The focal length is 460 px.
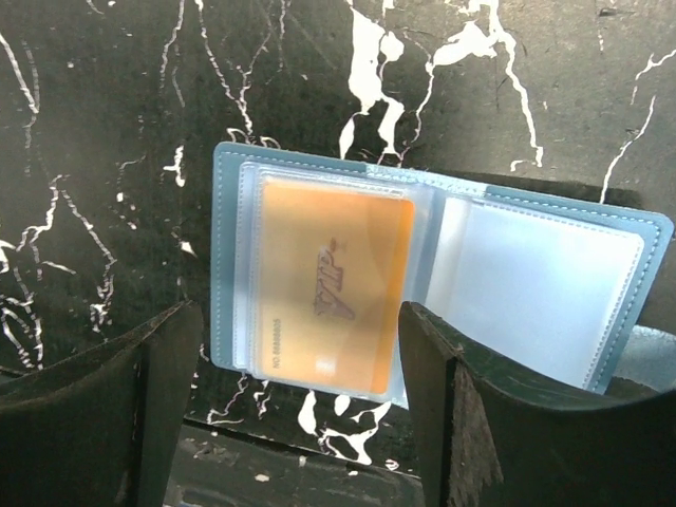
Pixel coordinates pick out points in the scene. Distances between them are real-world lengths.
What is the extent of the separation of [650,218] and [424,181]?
2.92 inches

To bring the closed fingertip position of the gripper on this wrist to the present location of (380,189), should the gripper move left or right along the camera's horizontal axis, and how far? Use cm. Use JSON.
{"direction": "right", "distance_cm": 2.9}

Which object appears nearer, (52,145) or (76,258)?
(52,145)

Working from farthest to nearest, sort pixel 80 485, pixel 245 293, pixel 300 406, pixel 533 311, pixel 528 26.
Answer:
pixel 300 406 → pixel 245 293 → pixel 533 311 → pixel 528 26 → pixel 80 485

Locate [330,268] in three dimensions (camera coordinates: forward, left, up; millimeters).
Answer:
(175, 3, -6)

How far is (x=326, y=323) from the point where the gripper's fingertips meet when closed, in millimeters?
38

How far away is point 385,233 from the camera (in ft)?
0.549

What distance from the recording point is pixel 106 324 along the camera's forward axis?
8.55 inches

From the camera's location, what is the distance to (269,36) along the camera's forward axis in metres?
0.157

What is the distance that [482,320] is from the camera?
17.1cm

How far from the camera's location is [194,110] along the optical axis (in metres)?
0.170

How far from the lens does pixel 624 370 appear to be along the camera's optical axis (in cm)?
18.0

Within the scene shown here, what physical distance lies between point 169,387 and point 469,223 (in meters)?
0.110

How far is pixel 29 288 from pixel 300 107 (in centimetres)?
16.3

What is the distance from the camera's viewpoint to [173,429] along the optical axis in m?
0.119

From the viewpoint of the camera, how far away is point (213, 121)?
17.1cm

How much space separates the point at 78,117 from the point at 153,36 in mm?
47

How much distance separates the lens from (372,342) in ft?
0.606

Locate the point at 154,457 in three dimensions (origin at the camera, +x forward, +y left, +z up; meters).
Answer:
(0.105, 0.043, -0.048)

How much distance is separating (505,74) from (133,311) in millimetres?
183

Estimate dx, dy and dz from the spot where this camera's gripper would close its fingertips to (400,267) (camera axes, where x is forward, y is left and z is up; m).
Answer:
(0.022, -0.037, 0.014)

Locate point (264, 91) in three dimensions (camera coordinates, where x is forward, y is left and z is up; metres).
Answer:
(0.164, 0.026, 0.058)

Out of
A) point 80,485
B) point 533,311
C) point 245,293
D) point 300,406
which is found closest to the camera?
point 80,485

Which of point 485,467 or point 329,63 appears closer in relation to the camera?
point 485,467

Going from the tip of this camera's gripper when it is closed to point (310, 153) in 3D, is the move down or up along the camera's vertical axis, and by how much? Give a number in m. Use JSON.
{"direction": "up", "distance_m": 0.056}

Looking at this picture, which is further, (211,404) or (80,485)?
(211,404)

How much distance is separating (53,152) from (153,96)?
5.4 centimetres
